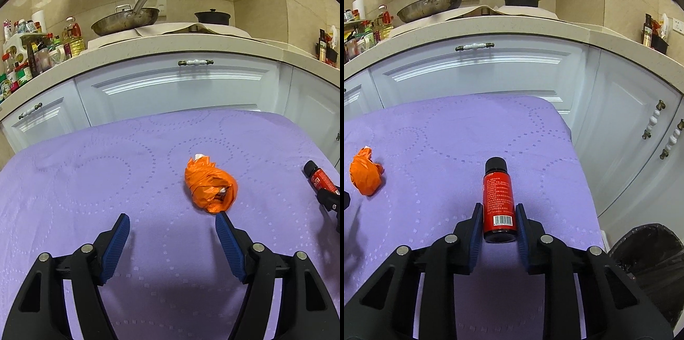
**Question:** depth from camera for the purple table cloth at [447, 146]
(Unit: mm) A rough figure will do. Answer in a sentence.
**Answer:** The purple table cloth at [447, 146] has a depth from the camera of 178 mm.

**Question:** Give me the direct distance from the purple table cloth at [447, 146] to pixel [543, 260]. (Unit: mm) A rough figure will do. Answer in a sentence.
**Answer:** From the purple table cloth at [447, 146] to pixel [543, 260] it is 160 mm.

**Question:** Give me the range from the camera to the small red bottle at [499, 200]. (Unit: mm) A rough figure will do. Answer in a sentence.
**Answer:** The range from the camera to the small red bottle at [499, 200] is 114 mm.

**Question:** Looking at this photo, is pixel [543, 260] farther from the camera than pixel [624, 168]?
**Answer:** Nope

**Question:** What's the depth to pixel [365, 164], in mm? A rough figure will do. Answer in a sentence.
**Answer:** From the look of it, pixel [365, 164] is 114 mm from the camera.

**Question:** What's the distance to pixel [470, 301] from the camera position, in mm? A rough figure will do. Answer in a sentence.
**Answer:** Pixel [470, 301] sits 80 mm from the camera.

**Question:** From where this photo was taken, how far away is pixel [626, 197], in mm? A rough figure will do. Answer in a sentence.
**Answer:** The depth of pixel [626, 197] is 437 mm.

